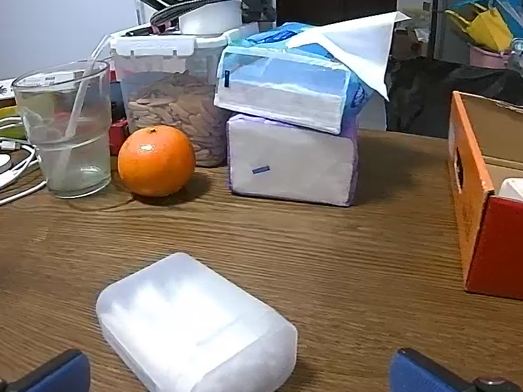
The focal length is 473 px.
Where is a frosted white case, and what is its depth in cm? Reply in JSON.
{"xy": [195, 339], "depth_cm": 20.2}
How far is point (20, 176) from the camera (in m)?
0.440
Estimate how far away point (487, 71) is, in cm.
129.1
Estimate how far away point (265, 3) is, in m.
0.393
